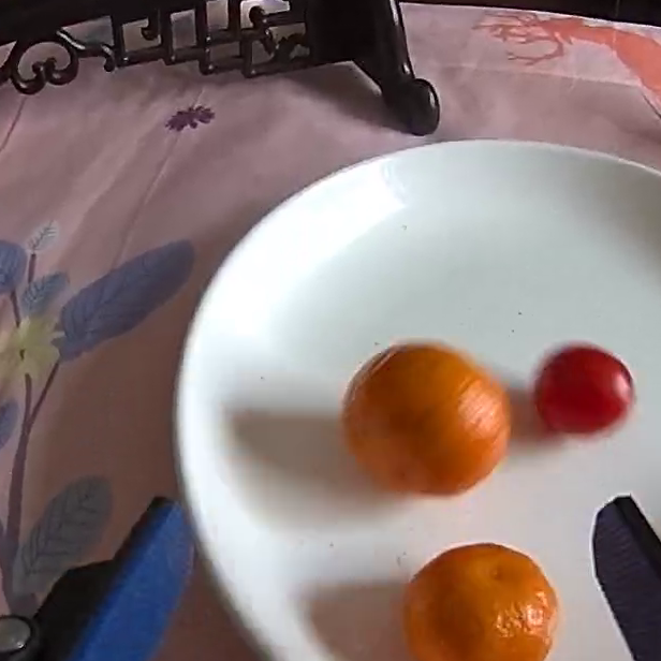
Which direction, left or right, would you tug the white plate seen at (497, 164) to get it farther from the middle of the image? Right
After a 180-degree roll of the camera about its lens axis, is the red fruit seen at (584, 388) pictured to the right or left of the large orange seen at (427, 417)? Left
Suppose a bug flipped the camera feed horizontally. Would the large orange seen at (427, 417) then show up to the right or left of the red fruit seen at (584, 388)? Right
